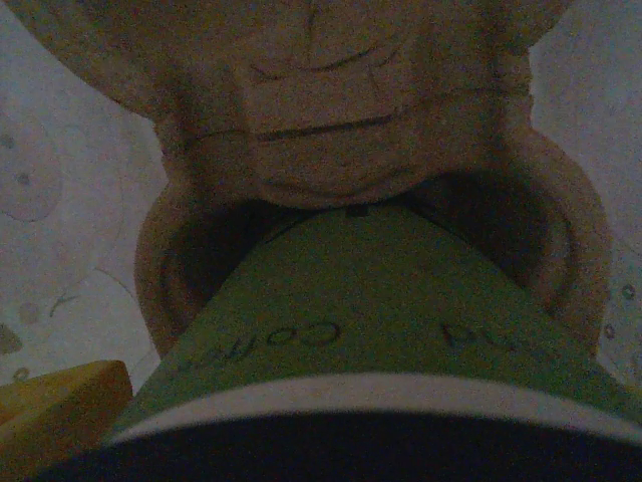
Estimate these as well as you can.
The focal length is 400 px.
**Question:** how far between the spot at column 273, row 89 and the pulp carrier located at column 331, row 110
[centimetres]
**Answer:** 1.3 cm

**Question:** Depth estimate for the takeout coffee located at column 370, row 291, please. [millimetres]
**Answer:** 61 mm

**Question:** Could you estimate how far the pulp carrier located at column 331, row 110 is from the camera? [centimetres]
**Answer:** 8.0 cm

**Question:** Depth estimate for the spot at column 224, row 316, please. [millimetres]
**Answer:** 64 mm

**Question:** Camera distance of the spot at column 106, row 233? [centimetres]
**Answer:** 12.6 cm

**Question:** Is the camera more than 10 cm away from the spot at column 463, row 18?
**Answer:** no

